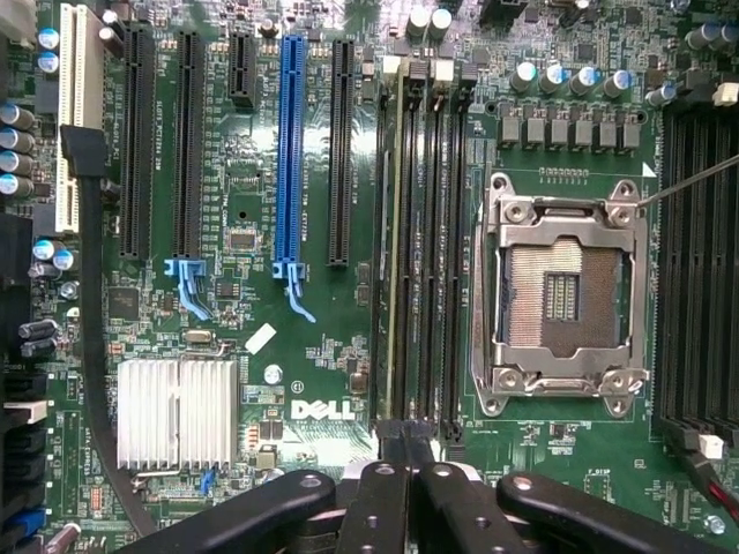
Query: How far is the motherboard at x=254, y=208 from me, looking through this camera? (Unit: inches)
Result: 7.4 in.
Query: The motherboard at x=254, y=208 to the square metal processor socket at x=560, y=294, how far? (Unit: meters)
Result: 0.134 m.
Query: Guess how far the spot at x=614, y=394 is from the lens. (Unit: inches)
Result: 7.6 in.
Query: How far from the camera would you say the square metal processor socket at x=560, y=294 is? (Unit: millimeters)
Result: 193 mm.
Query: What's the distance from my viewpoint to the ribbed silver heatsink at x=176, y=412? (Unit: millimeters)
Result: 178 mm.
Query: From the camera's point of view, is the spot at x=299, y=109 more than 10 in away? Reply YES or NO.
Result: NO.
